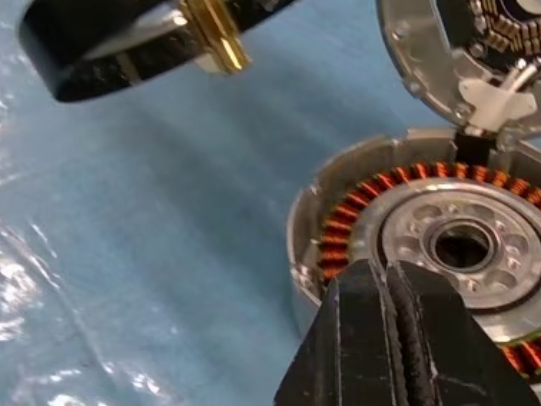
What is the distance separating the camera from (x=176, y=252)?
7.55 inches

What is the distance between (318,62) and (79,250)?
15.5cm

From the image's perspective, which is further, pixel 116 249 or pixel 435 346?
pixel 116 249

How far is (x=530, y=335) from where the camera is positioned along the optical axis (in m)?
0.129

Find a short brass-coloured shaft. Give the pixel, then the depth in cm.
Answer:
[216, 29], 12.7 cm

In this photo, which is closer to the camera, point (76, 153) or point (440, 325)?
point (440, 325)

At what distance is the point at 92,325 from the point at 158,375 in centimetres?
2.8

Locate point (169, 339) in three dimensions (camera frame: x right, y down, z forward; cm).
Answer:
(-2.9, 4.0, 16.7)

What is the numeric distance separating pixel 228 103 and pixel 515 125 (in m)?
0.133

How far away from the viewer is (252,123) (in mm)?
247

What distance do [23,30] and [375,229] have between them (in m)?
0.097

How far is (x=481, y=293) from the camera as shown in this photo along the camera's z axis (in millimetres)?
136

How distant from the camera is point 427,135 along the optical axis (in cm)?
17.4

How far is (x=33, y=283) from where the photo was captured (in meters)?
0.185

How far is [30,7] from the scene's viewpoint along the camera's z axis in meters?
0.121

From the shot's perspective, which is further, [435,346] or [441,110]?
[441,110]

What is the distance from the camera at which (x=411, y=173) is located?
6.72 inches

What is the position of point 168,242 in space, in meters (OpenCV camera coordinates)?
(-0.034, 0.014, 0.195)
